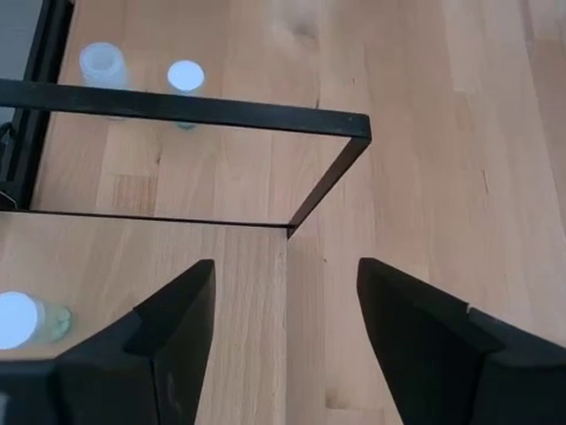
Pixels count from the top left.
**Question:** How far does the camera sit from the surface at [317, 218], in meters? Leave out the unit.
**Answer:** 0.335

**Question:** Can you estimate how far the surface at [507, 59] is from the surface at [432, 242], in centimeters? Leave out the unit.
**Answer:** 23.5

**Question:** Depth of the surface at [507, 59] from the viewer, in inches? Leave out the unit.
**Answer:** 17.0

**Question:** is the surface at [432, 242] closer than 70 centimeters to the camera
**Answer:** Yes

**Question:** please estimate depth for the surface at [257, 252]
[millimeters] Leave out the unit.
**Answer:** 269

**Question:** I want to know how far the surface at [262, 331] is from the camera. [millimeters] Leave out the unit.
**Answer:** 254

